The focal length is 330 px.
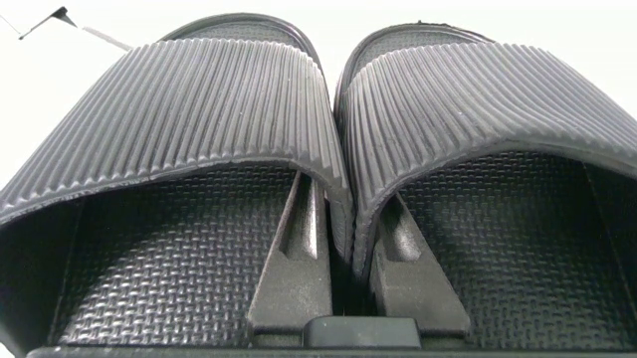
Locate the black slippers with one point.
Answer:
[229, 109]

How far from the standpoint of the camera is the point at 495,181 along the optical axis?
0.467 ft
